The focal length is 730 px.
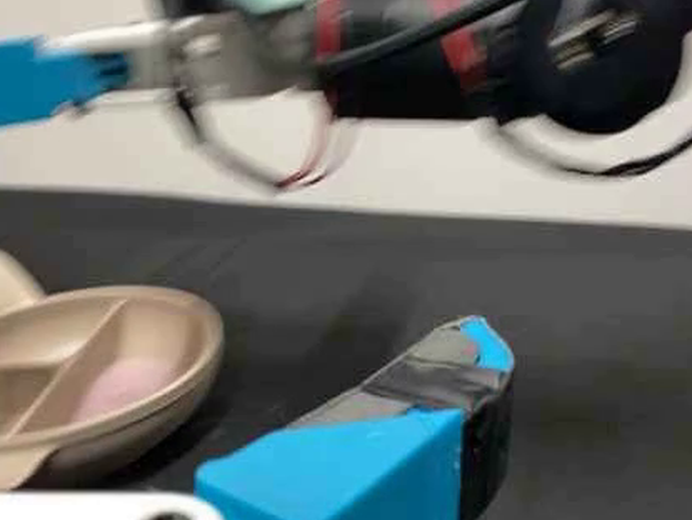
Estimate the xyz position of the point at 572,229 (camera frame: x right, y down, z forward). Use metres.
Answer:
(0.206, -0.028, 0.655)

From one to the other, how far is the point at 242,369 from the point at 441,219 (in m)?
0.29

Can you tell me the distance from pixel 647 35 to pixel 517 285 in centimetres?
33.2

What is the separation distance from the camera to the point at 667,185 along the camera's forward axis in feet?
2.13

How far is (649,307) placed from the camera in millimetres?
521

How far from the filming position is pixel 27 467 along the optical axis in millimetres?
352

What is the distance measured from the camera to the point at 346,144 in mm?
732

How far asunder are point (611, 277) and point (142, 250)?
41.4 cm

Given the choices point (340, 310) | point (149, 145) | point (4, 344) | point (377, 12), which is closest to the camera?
point (377, 12)

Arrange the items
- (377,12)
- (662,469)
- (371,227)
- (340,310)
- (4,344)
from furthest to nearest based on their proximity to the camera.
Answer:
1. (371,227)
2. (340,310)
3. (4,344)
4. (662,469)
5. (377,12)

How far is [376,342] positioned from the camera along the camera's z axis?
507mm

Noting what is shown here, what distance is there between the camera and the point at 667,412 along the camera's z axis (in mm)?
415

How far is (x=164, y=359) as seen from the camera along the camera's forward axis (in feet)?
1.60

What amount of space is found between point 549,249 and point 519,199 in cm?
8.9

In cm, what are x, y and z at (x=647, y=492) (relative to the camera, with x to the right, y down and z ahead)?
(15.2, 11.7, 36.2)

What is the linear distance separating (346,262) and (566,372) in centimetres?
23.1

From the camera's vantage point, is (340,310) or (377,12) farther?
(340,310)

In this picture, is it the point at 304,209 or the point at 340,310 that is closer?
the point at 340,310

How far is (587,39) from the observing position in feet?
0.83

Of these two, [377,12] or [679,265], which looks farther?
[679,265]

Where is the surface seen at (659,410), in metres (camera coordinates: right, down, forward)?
(0.182, 0.088, 0.417)

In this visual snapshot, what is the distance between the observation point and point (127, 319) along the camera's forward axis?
0.51 m

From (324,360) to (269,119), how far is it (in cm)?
34.3
